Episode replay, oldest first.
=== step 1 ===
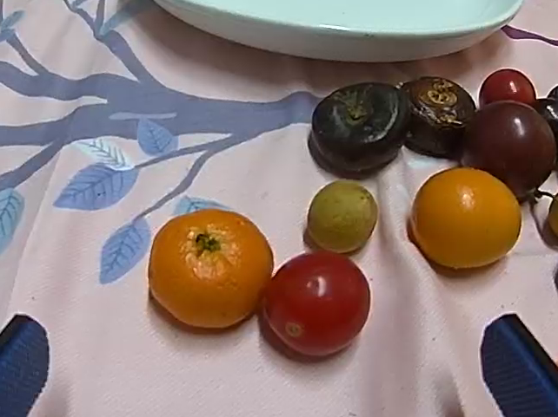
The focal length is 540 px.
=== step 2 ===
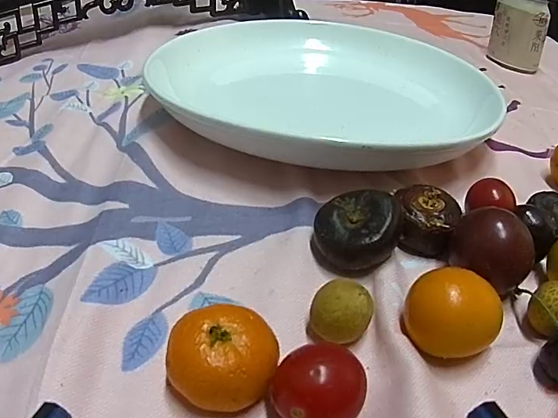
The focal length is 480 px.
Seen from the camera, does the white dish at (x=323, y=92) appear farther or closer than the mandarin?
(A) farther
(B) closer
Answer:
(A)
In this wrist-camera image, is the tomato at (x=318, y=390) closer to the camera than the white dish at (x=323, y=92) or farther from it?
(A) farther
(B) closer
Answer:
(B)
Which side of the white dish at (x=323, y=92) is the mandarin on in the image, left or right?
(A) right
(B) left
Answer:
(B)
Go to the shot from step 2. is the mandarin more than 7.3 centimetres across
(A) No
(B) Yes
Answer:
(A)
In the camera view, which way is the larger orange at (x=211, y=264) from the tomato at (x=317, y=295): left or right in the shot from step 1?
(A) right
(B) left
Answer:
(B)
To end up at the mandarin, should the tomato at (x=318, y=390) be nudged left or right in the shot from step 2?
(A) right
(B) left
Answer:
(B)
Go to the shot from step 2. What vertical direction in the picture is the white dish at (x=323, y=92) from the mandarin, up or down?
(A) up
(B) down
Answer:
(A)
